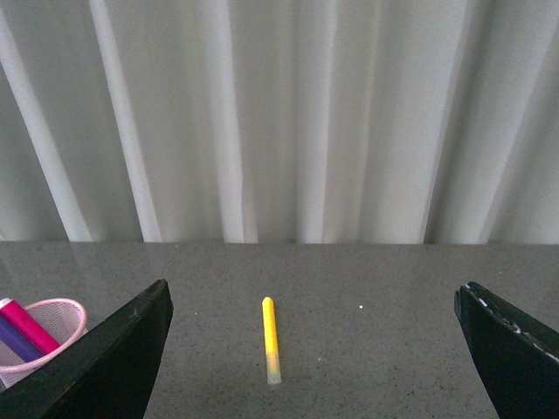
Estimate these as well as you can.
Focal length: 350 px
Q1. Range to the pink pen at [28, 326]?
A1. 0.358 m

Q2. In three-dimensional space, how far apart are the pink pen at [28, 326] and the pink cup at [55, 326]?
A2. 0.038 m

Q3. What is the true 3D distance from the point at [143, 258] to the yellow marker at [272, 339]?
A3. 0.305 m

Q4. Say how far the point at [326, 160] is from the point at [247, 140].
A4. 0.133 m

Q5. Depth estimate for the pink cup at [55, 326], please.
A5. 0.394 m

